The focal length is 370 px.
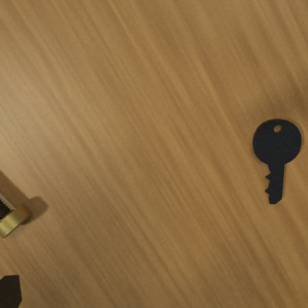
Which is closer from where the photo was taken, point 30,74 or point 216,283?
point 30,74

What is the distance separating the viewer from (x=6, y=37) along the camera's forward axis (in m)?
0.184

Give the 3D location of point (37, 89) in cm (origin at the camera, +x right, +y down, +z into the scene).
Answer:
(-5.9, -3.2, 19.0)

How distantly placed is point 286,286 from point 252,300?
2.1cm

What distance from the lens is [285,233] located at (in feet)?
0.644

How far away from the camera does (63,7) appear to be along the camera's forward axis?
0.177 m

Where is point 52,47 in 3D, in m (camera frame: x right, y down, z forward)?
(-0.049, -0.052, 0.182)

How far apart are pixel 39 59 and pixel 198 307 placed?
16.2cm

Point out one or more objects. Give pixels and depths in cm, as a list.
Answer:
- key [276,152]: 18.1 cm

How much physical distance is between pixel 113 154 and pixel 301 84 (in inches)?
3.90

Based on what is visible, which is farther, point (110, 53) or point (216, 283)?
point (216, 283)

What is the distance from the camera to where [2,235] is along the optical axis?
195mm

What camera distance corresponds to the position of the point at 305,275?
0.202 m

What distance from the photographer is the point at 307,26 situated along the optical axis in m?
0.166

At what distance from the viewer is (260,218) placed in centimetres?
19.6

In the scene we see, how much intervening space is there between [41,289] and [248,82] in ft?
0.552

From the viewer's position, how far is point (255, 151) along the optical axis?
183 mm
